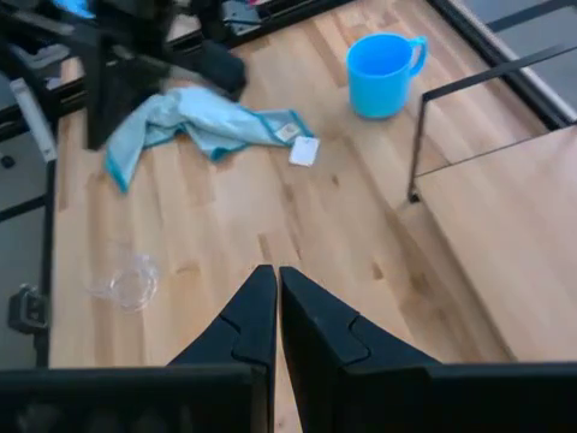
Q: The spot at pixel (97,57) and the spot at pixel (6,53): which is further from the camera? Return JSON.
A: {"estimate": "spot at pixel (6,53)"}
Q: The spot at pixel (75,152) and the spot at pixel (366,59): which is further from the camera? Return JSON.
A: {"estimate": "spot at pixel (75,152)"}
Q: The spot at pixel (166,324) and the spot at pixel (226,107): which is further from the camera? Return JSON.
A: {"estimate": "spot at pixel (226,107)"}
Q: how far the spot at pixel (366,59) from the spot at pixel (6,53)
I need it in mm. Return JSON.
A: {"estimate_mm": 587}
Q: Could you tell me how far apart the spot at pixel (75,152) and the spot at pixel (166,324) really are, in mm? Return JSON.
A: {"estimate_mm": 397}
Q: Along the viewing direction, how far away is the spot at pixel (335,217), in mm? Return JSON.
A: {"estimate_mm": 529}
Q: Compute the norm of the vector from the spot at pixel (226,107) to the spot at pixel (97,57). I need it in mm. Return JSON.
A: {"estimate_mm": 407}
